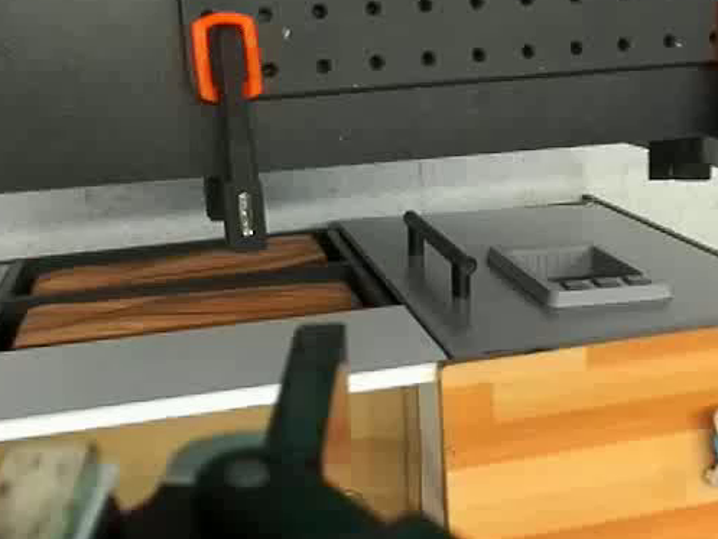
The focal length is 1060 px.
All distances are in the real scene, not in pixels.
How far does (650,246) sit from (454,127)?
55.7 centimetres

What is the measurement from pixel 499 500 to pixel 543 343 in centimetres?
11.8

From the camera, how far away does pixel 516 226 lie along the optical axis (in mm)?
1186

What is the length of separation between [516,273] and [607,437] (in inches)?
8.79

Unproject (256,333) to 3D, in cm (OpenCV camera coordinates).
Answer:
(-8.2, 5.2, 88.1)

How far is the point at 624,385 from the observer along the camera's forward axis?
2.472 feet

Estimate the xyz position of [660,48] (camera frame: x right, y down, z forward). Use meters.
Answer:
(0.155, -0.114, 0.530)

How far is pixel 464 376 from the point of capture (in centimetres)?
73.5

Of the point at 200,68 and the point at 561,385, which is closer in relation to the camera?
the point at 200,68

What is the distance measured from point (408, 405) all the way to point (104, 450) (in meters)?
0.22

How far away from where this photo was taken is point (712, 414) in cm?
77.1

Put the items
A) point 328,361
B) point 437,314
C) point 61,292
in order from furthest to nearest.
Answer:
point 61,292, point 437,314, point 328,361

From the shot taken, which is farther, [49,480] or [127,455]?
[127,455]

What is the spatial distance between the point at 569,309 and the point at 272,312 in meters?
0.27

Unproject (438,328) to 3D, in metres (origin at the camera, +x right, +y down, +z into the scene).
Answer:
(0.063, 0.046, 0.828)

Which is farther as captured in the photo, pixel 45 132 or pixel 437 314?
pixel 437 314

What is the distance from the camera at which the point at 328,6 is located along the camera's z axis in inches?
19.85

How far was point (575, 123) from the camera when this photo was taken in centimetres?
54.4

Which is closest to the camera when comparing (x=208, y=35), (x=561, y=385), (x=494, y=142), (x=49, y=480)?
(x=49, y=480)

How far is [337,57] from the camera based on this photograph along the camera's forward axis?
51.2 cm

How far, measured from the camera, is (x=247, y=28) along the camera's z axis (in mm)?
497

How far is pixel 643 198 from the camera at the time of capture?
4.432ft

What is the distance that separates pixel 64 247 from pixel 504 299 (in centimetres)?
59.7
